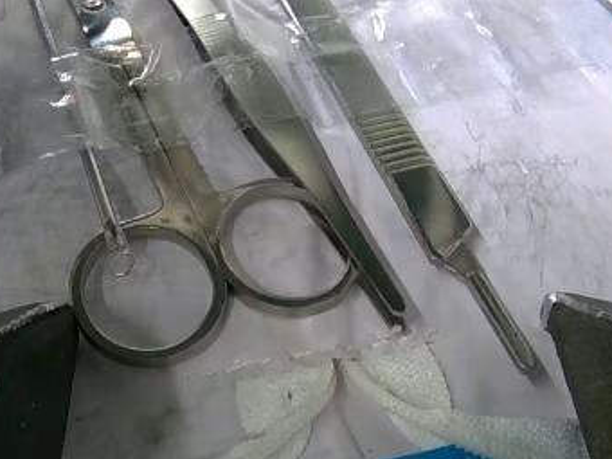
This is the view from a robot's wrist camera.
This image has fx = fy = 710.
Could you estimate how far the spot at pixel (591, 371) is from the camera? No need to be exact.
around 9 centimeters
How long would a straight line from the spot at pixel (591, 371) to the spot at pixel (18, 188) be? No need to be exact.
around 9 centimeters
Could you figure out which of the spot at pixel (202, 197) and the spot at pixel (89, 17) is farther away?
the spot at pixel (89, 17)
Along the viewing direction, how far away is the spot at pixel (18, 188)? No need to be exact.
around 11 centimeters
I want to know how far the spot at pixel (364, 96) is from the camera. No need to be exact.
around 13 centimeters
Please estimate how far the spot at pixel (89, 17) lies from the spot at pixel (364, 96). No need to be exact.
around 6 centimeters
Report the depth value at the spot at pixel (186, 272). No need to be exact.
around 11 centimeters
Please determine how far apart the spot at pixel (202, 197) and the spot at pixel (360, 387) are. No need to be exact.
around 4 centimeters
